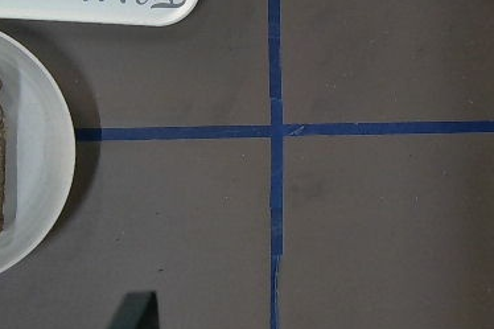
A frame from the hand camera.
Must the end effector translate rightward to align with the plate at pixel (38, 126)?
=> No
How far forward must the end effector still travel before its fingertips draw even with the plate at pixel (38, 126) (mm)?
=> 314
